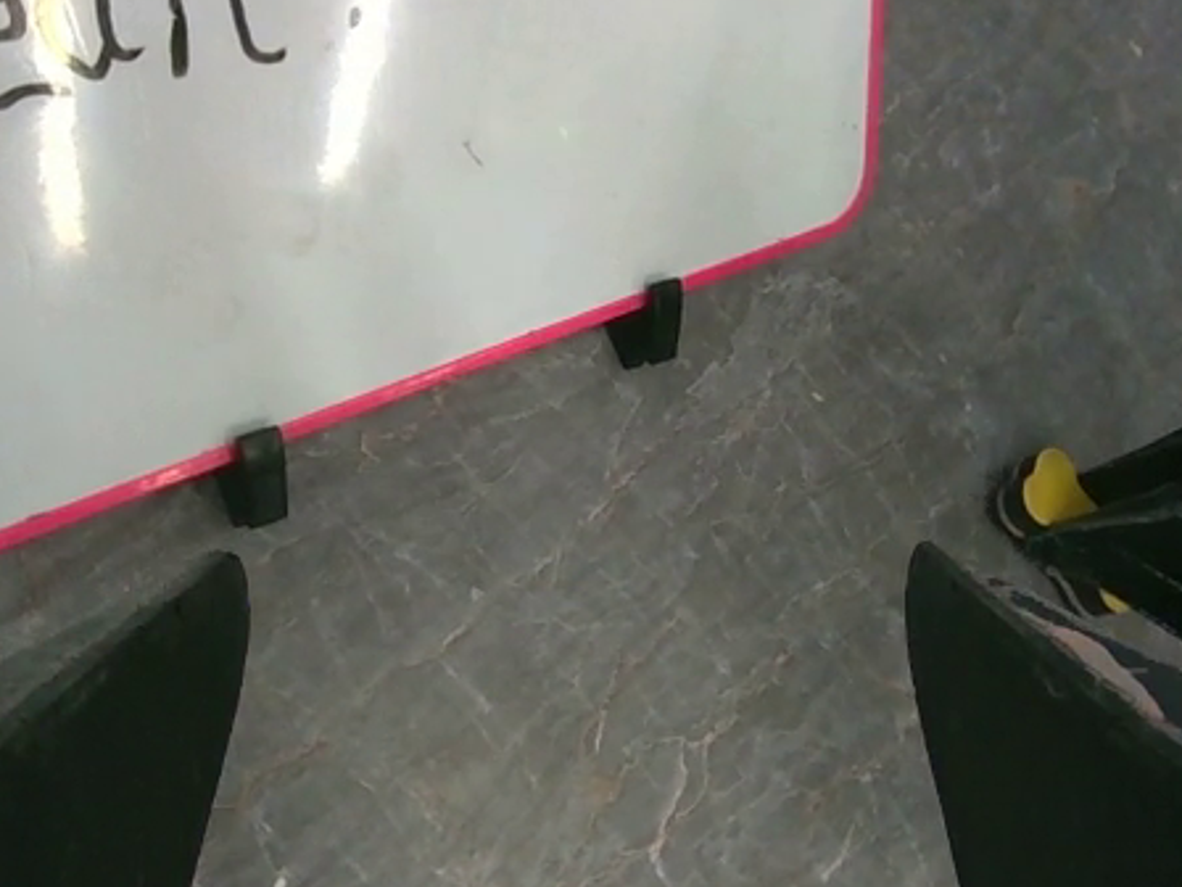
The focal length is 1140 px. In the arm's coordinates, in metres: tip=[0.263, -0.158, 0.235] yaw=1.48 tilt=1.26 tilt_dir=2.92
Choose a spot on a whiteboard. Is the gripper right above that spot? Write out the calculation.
Whiteboard: pixel (51, 130)
Spot straight below the gripper: (291, 727)
Offset right in the picture ~ -0.083 m
Offset up in the picture ~ 0.127 m
Picture right, in the arm's axes = (cos(yaw), sin(yaw)) = (cos(1.48), sin(1.48)) = (0.091, 0.996)
Picture up, in the arm's axes = (-sin(yaw), cos(yaw)) = (-0.996, 0.091)
Move = offset right * picture right + offset up * picture up = -0.083 * (0.091, 0.996) + 0.127 * (-0.996, 0.091) = (-0.134, -0.071) m
New position = tip + move = (0.263, -0.158) + (-0.134, -0.071) = (0.129, -0.229) m
Distance to move = sqrt((-0.134)**2 + (-0.071)**2) = 0.152 m
Lined up (within 0.02 m)? 0.152 >= 0.02, so no
